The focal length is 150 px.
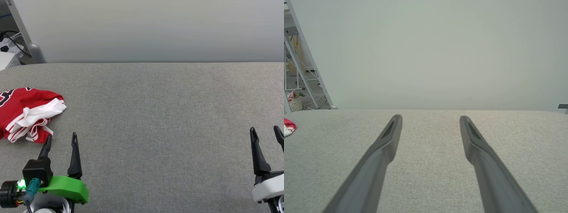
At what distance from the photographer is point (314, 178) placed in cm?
26.7

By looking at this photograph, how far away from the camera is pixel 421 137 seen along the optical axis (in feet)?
1.140

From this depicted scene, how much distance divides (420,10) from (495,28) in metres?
0.273

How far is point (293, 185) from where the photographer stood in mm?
258

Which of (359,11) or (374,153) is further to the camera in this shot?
(359,11)

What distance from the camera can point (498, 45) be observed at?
1.707 ft

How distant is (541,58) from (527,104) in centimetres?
19.2

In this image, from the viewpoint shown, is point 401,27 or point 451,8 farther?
point 401,27

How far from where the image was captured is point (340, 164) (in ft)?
0.954

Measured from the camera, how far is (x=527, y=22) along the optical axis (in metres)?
0.466

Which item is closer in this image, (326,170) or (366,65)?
(326,170)

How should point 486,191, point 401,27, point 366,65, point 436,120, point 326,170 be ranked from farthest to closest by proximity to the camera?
1. point 366,65
2. point 401,27
3. point 436,120
4. point 326,170
5. point 486,191

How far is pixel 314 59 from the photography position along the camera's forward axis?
716 mm

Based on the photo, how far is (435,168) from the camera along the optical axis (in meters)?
0.266

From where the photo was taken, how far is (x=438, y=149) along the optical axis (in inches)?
12.13

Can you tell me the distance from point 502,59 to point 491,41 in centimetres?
7.9

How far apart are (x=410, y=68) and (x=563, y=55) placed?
56.9 centimetres

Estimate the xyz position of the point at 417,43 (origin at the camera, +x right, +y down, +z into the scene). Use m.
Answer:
(-0.035, -0.252, 0.574)

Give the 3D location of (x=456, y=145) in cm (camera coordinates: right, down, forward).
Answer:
(6.7, 8.5, 31.4)

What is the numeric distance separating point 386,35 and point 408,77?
0.627 feet

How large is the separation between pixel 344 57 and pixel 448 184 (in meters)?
0.706

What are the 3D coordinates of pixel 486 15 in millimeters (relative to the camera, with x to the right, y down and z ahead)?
(202, -308, 482)

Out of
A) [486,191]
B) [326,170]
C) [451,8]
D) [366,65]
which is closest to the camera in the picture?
[486,191]
